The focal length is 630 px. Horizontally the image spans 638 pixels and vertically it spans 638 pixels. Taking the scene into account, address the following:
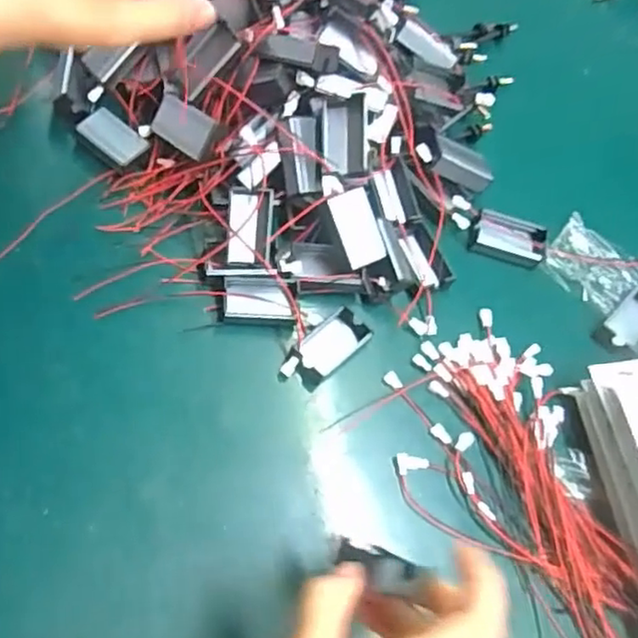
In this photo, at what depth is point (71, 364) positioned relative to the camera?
0.40 m

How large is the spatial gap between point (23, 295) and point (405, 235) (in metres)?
0.28

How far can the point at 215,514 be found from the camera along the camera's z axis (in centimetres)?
37.5

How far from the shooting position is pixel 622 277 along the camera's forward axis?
52.0 centimetres

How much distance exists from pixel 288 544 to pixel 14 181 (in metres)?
0.32

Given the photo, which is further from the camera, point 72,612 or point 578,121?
point 578,121

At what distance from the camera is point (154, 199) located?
0.46 metres

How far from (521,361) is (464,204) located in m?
0.13

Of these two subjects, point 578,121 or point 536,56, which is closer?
point 536,56

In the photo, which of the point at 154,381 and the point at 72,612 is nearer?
the point at 72,612

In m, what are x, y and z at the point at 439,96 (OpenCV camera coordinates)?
(0.083, -0.159, 0.508)

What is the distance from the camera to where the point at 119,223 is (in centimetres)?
44.9

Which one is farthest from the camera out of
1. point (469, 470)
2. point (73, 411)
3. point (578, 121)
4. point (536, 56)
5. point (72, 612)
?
point (578, 121)

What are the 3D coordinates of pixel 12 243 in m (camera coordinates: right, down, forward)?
(-0.214, -0.053, 0.420)

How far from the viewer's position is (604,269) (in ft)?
1.72

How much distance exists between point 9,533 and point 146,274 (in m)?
0.19

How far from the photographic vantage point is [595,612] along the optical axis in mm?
403

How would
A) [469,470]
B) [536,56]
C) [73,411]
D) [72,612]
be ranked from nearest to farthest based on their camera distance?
1. [72,612]
2. [73,411]
3. [469,470]
4. [536,56]

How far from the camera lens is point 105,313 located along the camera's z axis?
0.42 metres

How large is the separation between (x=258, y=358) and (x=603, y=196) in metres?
0.65

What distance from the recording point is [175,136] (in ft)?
1.47

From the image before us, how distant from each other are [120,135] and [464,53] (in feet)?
0.96

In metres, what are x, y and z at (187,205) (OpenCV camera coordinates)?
(-0.096, -0.080, 0.454)
